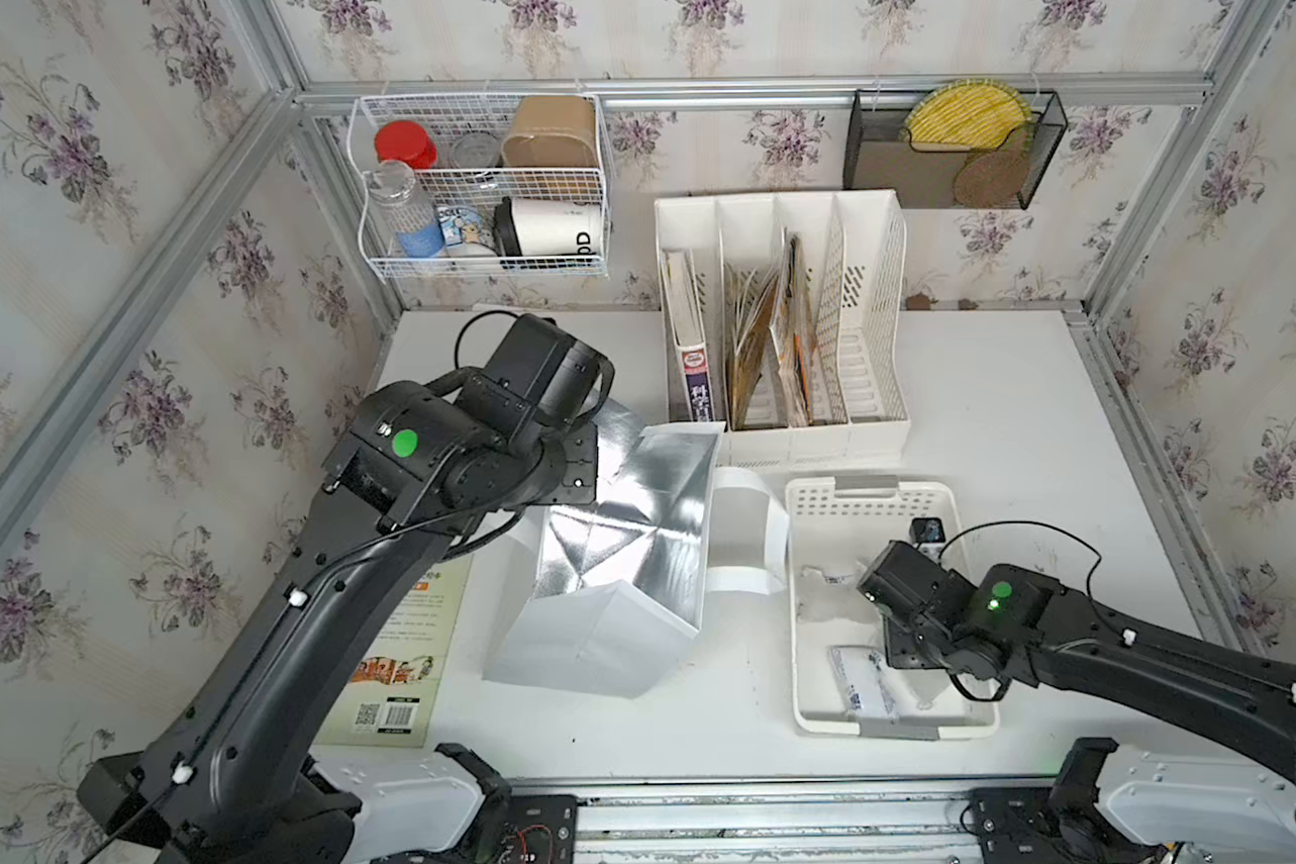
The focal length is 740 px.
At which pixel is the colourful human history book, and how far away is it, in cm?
(796, 365), 91.2 cm
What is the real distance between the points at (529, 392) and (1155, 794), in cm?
59.6
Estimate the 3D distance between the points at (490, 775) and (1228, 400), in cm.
100.6
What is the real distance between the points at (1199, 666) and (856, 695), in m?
0.387
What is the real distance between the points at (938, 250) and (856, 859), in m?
0.854
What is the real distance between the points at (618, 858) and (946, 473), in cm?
62.6
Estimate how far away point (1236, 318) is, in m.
0.983
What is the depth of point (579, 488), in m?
0.571
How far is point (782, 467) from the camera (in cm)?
102.1
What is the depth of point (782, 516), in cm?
78.0
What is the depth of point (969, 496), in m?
1.003
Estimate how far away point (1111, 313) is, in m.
1.249
